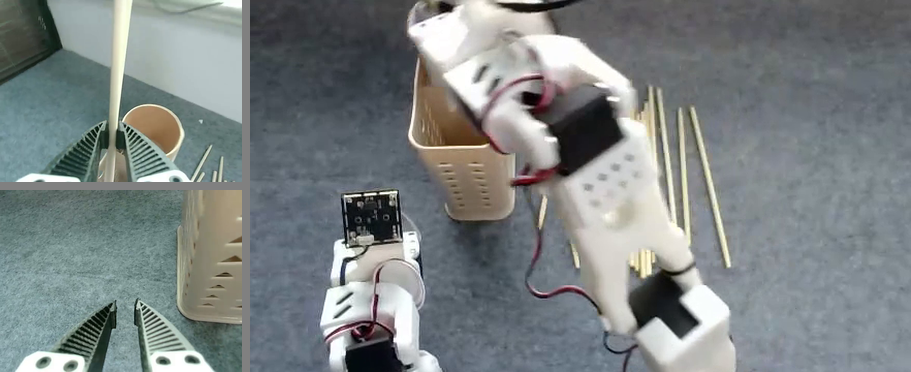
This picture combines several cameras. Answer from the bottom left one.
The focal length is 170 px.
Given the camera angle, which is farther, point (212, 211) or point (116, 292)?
point (116, 292)

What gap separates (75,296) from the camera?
22.3 cm

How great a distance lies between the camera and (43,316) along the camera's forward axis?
0.217m

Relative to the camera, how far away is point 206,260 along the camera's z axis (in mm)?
104

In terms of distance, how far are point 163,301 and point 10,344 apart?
18.9 centimetres

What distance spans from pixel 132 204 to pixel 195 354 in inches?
11.20

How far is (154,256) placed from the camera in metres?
0.231

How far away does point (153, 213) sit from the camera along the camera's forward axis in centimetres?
27.7

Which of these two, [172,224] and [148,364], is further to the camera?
[172,224]

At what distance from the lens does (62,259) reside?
0.867ft

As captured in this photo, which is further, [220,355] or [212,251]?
[220,355]

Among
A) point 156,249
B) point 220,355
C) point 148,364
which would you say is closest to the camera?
point 148,364

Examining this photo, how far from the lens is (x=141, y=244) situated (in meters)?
0.248

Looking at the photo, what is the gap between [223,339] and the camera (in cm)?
16.2

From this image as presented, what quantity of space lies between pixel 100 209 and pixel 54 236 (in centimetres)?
9.4

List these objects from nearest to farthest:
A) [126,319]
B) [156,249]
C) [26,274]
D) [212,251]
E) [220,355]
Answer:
1. [212,251]
2. [220,355]
3. [126,319]
4. [156,249]
5. [26,274]

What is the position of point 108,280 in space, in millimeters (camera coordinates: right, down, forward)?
(-17, -1, 226)

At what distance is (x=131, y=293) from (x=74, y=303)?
0.074m

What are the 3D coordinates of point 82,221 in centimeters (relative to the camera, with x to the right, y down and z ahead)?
(-6.9, -10.6, 30.6)

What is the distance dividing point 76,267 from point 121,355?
13.8 cm

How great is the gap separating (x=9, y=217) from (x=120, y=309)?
33.4 centimetres

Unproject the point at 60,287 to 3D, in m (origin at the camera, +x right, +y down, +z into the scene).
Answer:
(-0.083, 0.008, 0.236)

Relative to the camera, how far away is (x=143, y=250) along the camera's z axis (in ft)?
0.788
